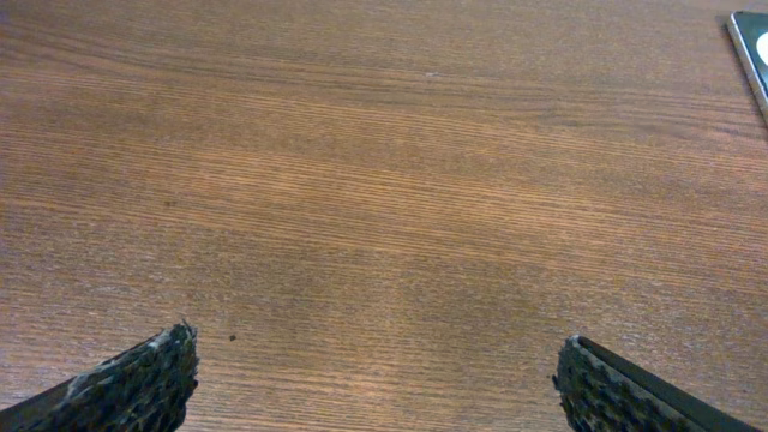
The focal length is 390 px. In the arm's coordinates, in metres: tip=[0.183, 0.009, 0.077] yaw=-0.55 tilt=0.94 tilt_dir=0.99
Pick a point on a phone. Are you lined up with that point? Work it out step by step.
Phone: pixel (748, 23)
Where the gripper would land, going straight down: (374, 385)
Error right in the picture: about 0.283 m
Error up in the picture: about 0.257 m
Picture right, in the arm's axes = (cos(yaw), sin(yaw)) = (cos(-0.55), sin(-0.55)) = (0.853, -0.523)
Picture up, in the arm's axes = (-sin(yaw), cos(yaw)) = (0.523, 0.853)
Move = error right * picture right + error up * picture up = 0.283 * (0.853, -0.523) + 0.257 * (0.523, 0.853) = (0.376, 0.071) m
Target = tip + move = (0.183, 0.009) + (0.376, 0.071) = (0.559, 0.080) m
Distance to move = sqrt(0.376^2 + 0.071^2) = 0.383 m
Lined up (within 0.02 m)? 0.383 >= 0.02, so no
